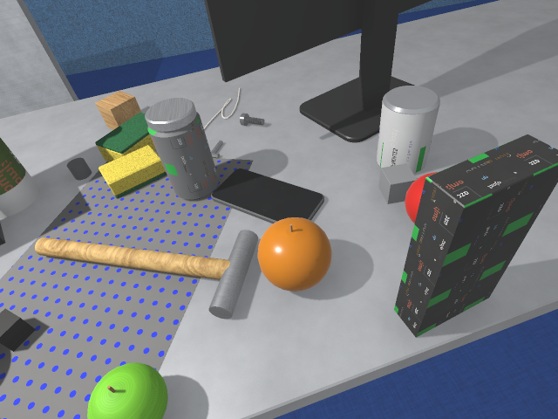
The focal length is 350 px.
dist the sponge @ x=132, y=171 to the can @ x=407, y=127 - 16.3 in
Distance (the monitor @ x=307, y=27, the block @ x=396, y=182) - 10.2 in
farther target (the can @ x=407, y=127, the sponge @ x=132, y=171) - The sponge
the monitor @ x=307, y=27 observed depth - 19.9 in
